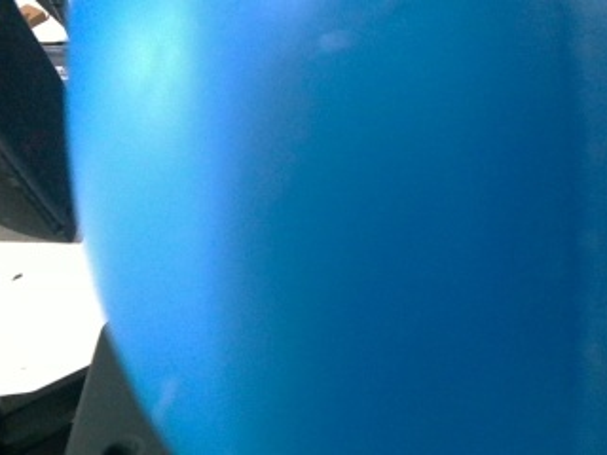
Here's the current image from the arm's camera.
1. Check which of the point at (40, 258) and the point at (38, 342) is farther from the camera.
It would be the point at (40, 258).
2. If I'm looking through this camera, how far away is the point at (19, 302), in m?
Depth: 1.21 meters.
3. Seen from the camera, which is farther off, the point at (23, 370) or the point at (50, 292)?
The point at (50, 292) is the more distant one.
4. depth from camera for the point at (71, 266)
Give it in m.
Estimated at 1.29 meters.
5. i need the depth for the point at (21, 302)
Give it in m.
Somewhere near 1.21 meters.
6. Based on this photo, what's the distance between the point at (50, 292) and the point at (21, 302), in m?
approx 0.08 meters
